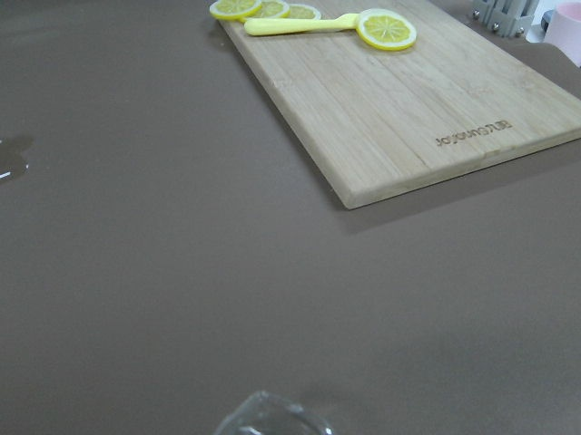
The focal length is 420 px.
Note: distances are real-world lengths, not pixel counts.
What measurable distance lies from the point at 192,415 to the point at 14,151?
0.26m

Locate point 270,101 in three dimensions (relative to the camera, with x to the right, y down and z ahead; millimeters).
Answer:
(-19, -103, 379)

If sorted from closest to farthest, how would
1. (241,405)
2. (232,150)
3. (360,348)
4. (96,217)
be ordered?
(241,405)
(360,348)
(96,217)
(232,150)

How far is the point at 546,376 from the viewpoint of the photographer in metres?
0.22

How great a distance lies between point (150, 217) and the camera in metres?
0.29

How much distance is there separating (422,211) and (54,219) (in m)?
0.25

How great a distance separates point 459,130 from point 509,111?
0.06m

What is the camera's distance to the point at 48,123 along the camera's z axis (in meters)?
0.35

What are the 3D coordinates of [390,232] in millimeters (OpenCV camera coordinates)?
(66, 11, 280)

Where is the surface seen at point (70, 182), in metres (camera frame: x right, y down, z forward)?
(-0.162, -0.025, 0.306)

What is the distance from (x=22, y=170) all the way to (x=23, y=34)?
0.24 meters

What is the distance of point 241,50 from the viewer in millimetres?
424

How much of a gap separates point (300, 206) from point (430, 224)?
0.293 ft

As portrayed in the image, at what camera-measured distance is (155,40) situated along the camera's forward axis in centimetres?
45.6

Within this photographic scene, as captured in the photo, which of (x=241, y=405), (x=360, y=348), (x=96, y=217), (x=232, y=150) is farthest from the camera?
(x=232, y=150)

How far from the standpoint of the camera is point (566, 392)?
21.1 centimetres

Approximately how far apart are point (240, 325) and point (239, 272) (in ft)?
0.12

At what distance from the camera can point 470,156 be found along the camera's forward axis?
306 millimetres

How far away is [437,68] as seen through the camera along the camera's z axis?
0.39 metres

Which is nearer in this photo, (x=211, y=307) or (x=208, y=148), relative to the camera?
(x=211, y=307)

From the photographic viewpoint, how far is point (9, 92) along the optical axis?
1.255 feet

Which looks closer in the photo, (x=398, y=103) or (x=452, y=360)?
(x=452, y=360)

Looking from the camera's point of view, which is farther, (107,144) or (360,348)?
(107,144)
